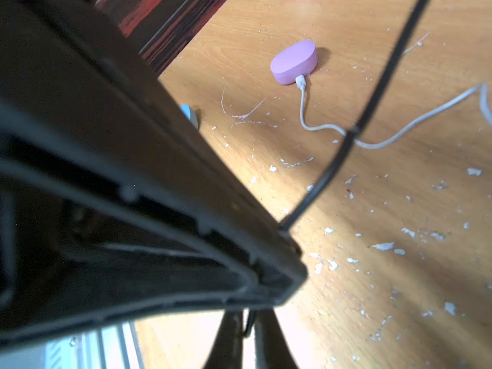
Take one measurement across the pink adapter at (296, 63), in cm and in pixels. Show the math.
Actual size ≈ 4.1 cm
Edge pixels: (287, 47), (302, 74)
Size in the image = √((302 − 287)² + (74 − 47)²) = 31 px
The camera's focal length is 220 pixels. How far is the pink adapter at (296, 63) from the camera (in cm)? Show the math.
Distance from the camera = focal length × actual size ÷ size in the image = 220 × 4.1 ÷ 31 = 29.1 cm
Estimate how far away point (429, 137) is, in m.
0.185
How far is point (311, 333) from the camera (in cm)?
16.4
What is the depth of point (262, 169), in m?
0.253
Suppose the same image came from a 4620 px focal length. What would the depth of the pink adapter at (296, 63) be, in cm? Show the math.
Distance from the camera = focal length × actual size ÷ size in the image = 4620 × 4.1 ÷ 31 = 611.0 cm
